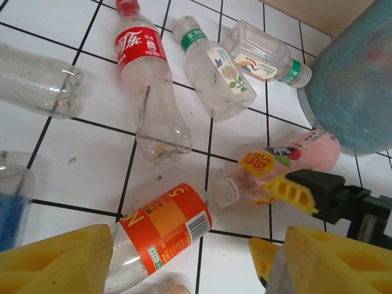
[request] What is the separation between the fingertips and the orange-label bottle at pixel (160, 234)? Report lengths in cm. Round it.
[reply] 13
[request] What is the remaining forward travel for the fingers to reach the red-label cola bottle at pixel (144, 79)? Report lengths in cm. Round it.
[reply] 21
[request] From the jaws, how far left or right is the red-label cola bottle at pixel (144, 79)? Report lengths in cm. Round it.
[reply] left 6
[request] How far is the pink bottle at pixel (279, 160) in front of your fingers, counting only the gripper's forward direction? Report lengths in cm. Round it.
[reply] 19
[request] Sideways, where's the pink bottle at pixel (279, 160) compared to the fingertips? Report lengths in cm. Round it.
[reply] right 10
